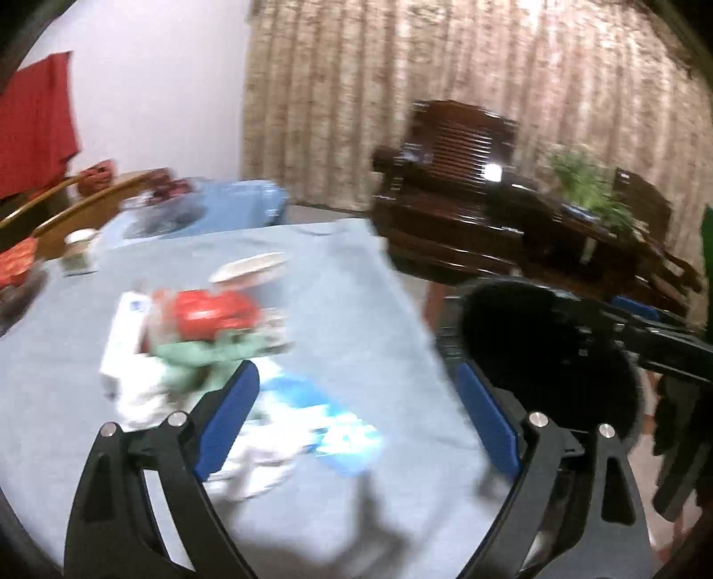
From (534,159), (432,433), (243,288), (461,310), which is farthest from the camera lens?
(534,159)

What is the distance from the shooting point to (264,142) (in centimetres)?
210.2

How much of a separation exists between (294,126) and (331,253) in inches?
81.44

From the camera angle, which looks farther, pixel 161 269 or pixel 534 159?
pixel 534 159

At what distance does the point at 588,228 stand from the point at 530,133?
80.4 centimetres

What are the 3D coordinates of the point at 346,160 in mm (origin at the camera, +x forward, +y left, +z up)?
(2029, 101, 1067)

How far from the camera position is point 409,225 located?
1.295m

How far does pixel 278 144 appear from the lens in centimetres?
207.6

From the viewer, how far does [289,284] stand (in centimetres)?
38.4

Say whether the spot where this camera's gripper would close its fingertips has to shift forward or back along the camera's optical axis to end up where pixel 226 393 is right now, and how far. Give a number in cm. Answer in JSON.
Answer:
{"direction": "back", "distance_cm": 4.9}

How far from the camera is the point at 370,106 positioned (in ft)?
5.745

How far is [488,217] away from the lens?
1.323 meters

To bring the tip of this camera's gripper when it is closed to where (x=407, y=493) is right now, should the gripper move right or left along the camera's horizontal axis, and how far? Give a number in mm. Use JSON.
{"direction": "right", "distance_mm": 38}

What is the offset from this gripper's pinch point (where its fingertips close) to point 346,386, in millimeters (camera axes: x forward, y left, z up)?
(123, 12, -56)

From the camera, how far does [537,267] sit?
1363 mm

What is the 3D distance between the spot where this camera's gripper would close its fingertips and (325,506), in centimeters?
12.9

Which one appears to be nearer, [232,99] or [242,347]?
[242,347]

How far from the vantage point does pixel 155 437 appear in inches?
2.11

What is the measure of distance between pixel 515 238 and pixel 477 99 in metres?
1.122

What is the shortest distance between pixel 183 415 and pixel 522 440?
0.101m

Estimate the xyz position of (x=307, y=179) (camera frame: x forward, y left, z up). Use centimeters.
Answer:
(218.8, 44.0, 97.3)

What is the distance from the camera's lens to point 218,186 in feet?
2.903

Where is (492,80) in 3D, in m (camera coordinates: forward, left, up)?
(1.315, -0.932, 1.486)

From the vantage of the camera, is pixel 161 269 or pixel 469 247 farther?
pixel 469 247

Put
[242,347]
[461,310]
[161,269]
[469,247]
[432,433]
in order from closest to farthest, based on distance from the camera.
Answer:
[432,433] < [242,347] < [461,310] < [161,269] < [469,247]

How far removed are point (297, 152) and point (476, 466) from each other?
239.9 cm

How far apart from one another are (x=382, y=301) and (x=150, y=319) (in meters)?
0.269
